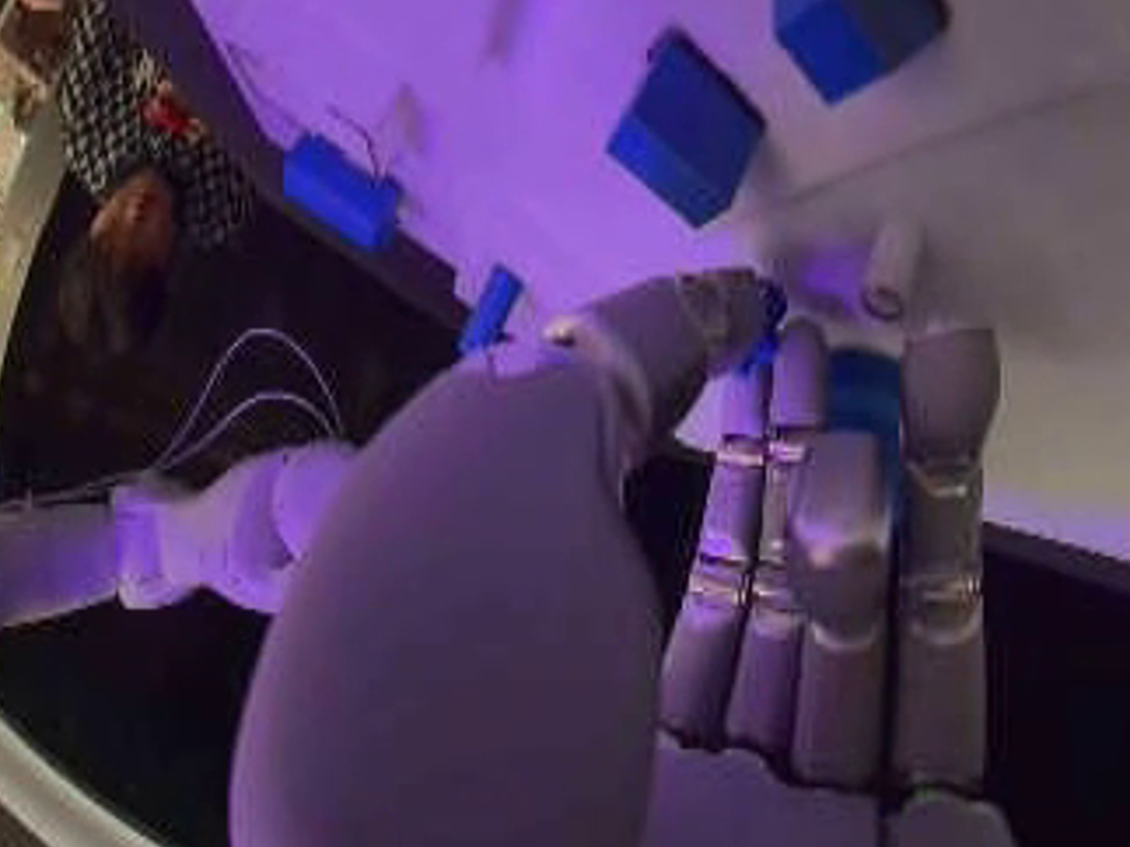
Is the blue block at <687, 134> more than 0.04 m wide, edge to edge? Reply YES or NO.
NO
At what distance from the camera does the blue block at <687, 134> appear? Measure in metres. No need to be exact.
0.07 m
